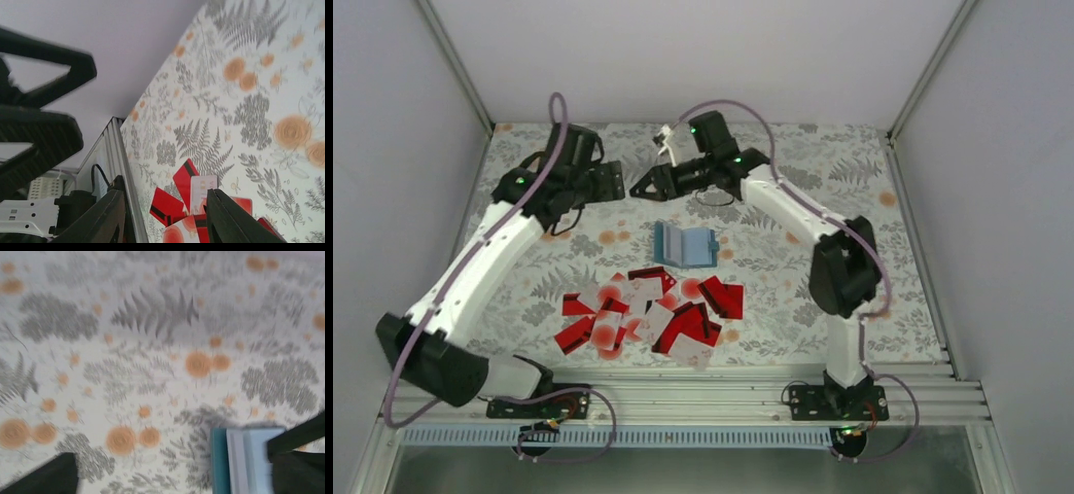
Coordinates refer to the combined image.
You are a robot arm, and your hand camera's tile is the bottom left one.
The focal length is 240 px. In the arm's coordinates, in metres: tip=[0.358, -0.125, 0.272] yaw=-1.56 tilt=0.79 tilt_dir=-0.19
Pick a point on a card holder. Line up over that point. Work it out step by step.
Card holder: pixel (243, 465)
Going straight down, the gripper lands at: (141, 463)
Offset right in the picture ~ 0.144 m
Offset up in the picture ~ -0.005 m
Picture right, in the arm's axes = (cos(yaw), sin(yaw)) = (cos(-1.56), sin(-1.56)) = (0.011, -1.000)
Picture up, in the arm's axes = (-sin(yaw), cos(yaw)) = (1.000, 0.011)
Move = offset right * picture right + offset up * picture up = 0.144 * (0.011, -1.000) + (-0.005) * (1.000, 0.011) = (-0.003, -0.144) m
Goal = tip + move = (0.358, -0.125) + (-0.003, -0.144) = (0.355, -0.269) m
Distance to move = sqrt((-0.003)**2 + (-0.144)**2) = 0.144 m
Lined up before the move (within 0.02 m)? 0.144 >= 0.02, so no
